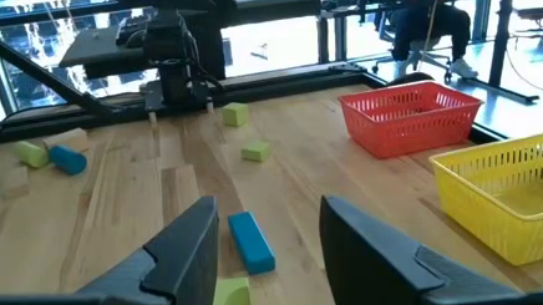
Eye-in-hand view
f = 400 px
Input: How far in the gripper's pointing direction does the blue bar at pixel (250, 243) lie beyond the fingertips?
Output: 0.21 m
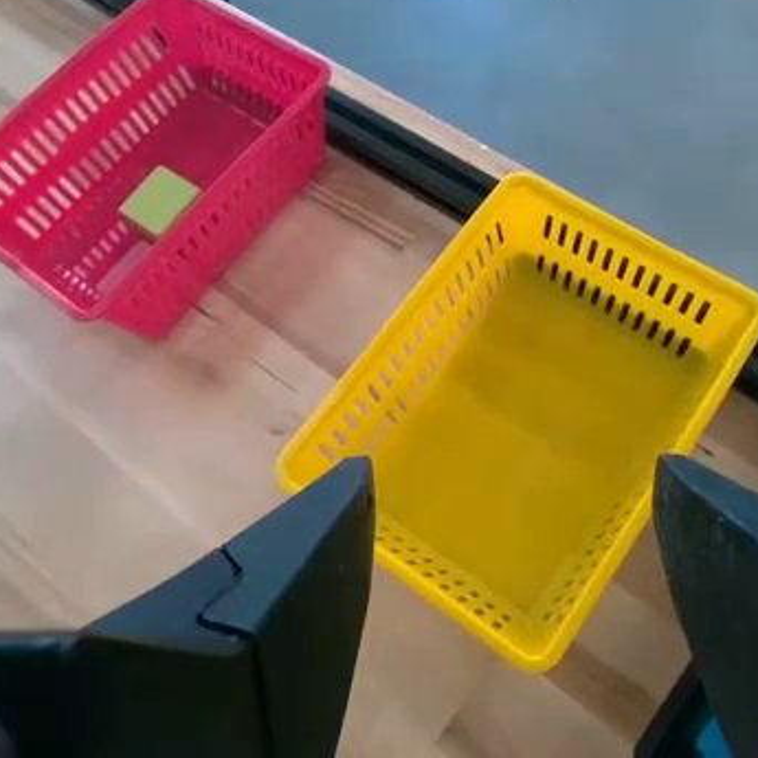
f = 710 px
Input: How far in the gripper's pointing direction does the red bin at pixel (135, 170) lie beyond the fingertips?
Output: 0.28 m
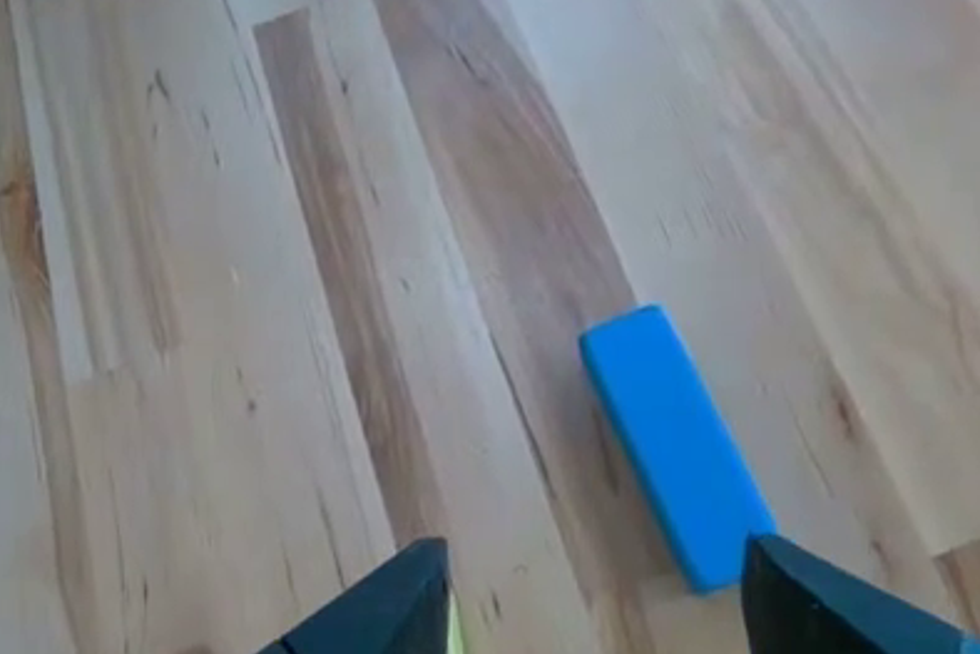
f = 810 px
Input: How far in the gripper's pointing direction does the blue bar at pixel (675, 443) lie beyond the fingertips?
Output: 0.10 m
